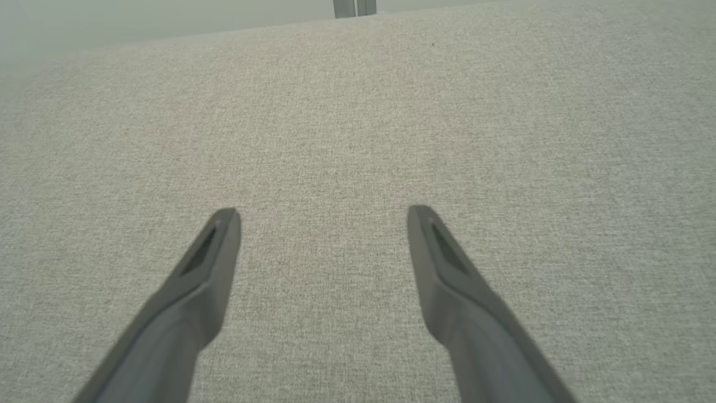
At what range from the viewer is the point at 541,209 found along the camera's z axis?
24.2 centimetres

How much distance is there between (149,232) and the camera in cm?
24.6

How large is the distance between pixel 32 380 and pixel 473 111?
31.0 centimetres

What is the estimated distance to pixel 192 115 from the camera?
32.3cm

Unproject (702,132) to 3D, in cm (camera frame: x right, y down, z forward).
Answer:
(21.2, -4.3, 27.5)

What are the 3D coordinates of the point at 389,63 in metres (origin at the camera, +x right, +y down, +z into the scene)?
(0.026, -0.116, 0.352)

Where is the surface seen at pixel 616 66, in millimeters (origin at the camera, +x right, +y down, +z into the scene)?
(192, -101, 328)

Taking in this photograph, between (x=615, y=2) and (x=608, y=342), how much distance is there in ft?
1.18

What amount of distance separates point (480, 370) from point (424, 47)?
34.2 cm

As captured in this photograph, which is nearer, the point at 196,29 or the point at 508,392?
the point at 508,392

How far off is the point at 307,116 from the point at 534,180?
0.16 metres

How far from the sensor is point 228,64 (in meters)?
0.38

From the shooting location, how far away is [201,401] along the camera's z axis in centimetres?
19.0

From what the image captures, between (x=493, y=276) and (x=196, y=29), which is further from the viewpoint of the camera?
(x=196, y=29)

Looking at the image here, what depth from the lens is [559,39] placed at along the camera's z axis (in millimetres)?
363

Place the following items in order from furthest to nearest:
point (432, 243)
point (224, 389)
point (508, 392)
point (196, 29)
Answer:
point (196, 29) → point (224, 389) → point (432, 243) → point (508, 392)

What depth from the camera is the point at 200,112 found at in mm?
323

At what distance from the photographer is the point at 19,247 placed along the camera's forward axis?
24.7 cm

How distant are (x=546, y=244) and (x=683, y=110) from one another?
0.501 feet

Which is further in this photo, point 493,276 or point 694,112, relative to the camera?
point 694,112

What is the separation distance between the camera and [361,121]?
0.30 metres

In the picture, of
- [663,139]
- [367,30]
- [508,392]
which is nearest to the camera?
[508,392]

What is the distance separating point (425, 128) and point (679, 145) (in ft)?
0.49
